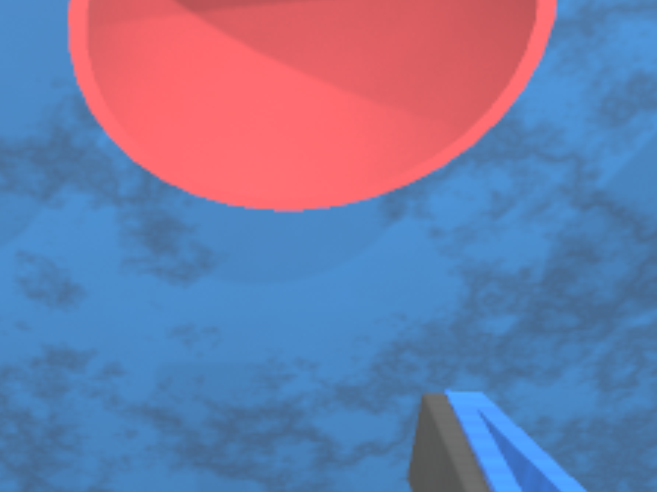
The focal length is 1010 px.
Weighing the spot at 234,455 against the spot at 570,48 for camera distance, the nearer is the spot at 570,48.
The camera depth at the spot at 278,434 is 444 mm.
The z-distance from the camera to the spot at 254,54 is 219 mm.
The 3D distance between the spot at 254,54 and the spot at 531,39 comes to 65 mm.
